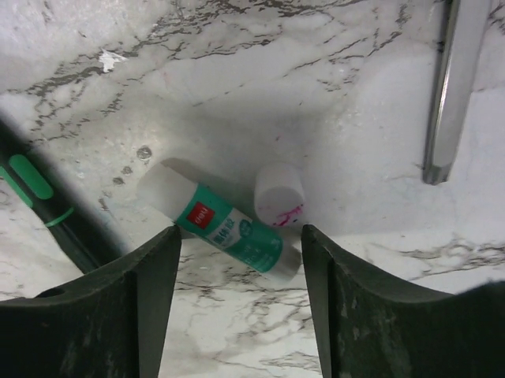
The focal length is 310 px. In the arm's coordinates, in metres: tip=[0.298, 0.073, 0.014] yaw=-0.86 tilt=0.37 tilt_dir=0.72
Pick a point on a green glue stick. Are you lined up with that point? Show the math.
Green glue stick: at (202, 213)
Spot straight below the gripper: (242, 231)
Gap right in the picture ≈ -0.016 m
Gap up in the picture ≈ 0.020 m
Picture right, in the arm's axes = (cos(yaw), sin(yaw)) = (cos(-0.86), sin(-0.86)) = (0.652, -0.758)
Picture up, in the arm's axes = (-sin(yaw), cos(yaw)) = (0.758, 0.652)
Move = gap right × picture right + gap up × picture up = -0.016 × (0.652, -0.758) + 0.020 × (0.758, 0.652) = (0.005, 0.025) m
Target = tip + move = (0.298, 0.073) + (0.005, 0.025) = (0.303, 0.098) m
Distance to move = √(0.005² + 0.025²) = 0.025 m
Lined up (within 0.02 m)? 0.025 ≥ 0.02, so no
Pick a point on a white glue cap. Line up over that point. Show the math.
White glue cap: at (279, 196)
Spot straight below the gripper: (242, 231)
Gap right in the picture ≈ 0.016 m
Gap up in the picture ≈ 0.030 m
Picture right, in the arm's axes = (cos(yaw), sin(yaw)) = (cos(-0.86), sin(-0.86)) = (0.652, -0.758)
Picture up, in the arm's axes = (-sin(yaw), cos(yaw)) = (0.758, 0.652)
Move = gap right × picture right + gap up × picture up = 0.016 × (0.652, -0.758) + 0.030 × (0.758, 0.652) = (0.033, 0.007) m
Target = tip + move = (0.298, 0.073) + (0.033, 0.007) = (0.331, 0.080) m
Distance to move = √(0.033² + 0.007²) = 0.034 m
Lined up already (within 0.02 m)? 0.034 ≥ 0.02, so no
